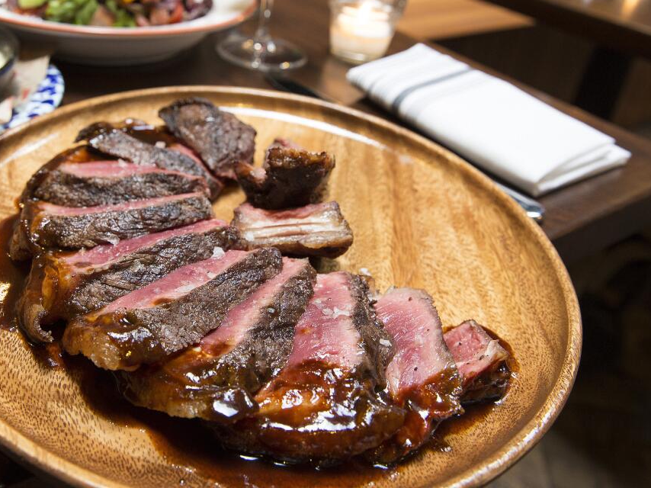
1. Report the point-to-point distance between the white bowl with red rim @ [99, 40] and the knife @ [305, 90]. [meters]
About 0.148 meters.
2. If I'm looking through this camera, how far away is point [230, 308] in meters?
About 0.357 meters.
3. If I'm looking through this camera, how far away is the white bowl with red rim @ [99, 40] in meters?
About 0.535 meters.
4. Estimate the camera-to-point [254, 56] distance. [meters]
About 0.619 meters.
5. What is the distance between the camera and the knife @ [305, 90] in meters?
About 0.559 meters.
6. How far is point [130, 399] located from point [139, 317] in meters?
About 0.034 meters.
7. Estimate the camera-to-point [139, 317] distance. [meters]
About 0.332 meters.
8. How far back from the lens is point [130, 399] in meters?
About 0.327 meters.
